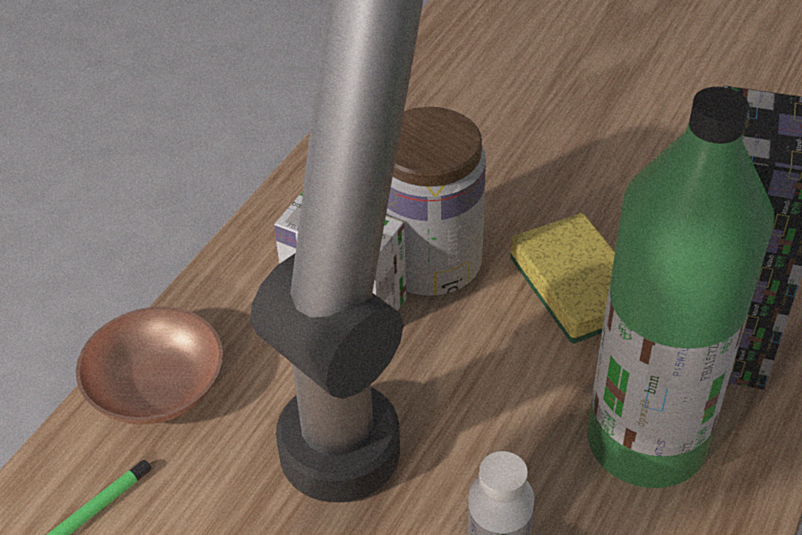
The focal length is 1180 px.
How far off is the jar at (x=439, y=199) from whoever took this picture in m? No need to be exact. Just the number. Answer: 0.88
How far are the bowl at (x=149, y=364) and the sponge at (x=567, y=272) from each other in m? No need to be exact. Just the number. Answer: 0.34
Depth reading at the bottle at (x=679, y=298) in m? No need to be exact. Just the number. Answer: 0.69
Less than 0.54 meters between the lens and the spot at pixel (x=435, y=273)? Answer: no
Find how much deeper the spot at pixel (x=683, y=104) is than the bowl at (x=149, y=364) in this image. In m, please. No need to be exact. Just the number. Answer: 0.21
From this vantage point, how far off is the sponge at (x=567, y=272) in m? No need to be exact. Just the number. Answer: 0.95
the spot at pixel (x=756, y=394) further than 2 meters from cam Answer: no
How much depth separates the spot at pixel (x=511, y=351) from the spot at pixel (x=114, y=175) in m? No need to be exact. Just the number. Answer: 1.47
